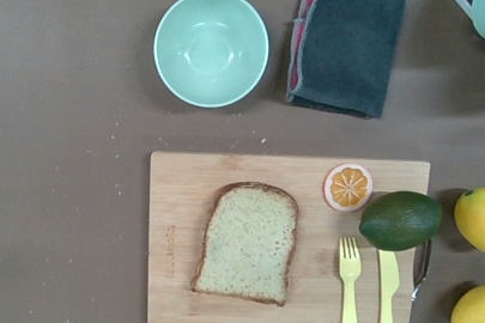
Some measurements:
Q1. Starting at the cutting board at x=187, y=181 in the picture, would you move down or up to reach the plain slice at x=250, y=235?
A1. down

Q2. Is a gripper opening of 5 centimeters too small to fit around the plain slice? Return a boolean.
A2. True

